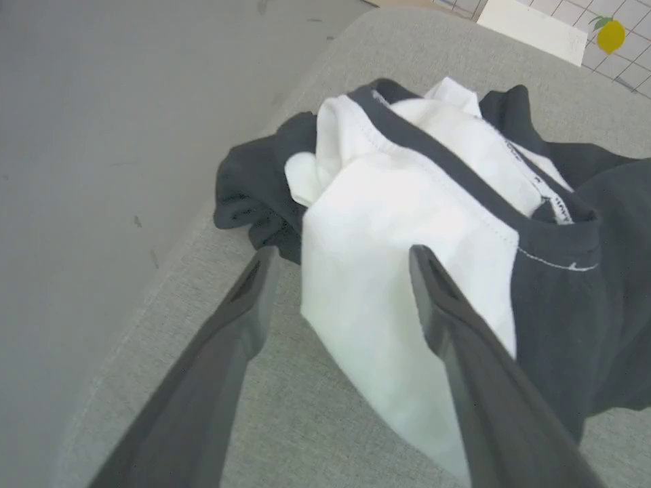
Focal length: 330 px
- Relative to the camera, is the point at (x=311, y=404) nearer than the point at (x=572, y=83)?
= Yep.
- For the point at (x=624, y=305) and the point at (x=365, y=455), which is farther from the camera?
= point at (x=365, y=455)
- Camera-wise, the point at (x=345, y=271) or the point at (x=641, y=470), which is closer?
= point at (x=345, y=271)
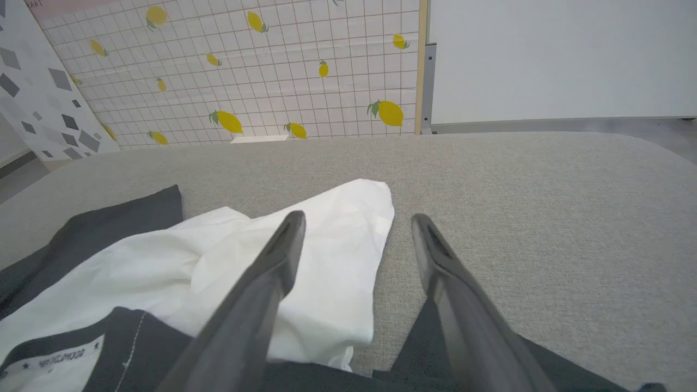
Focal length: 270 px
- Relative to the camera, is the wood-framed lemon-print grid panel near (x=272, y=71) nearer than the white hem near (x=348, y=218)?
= Nope.
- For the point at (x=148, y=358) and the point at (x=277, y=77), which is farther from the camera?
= point at (x=277, y=77)
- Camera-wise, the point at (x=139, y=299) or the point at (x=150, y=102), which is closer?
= point at (x=139, y=299)
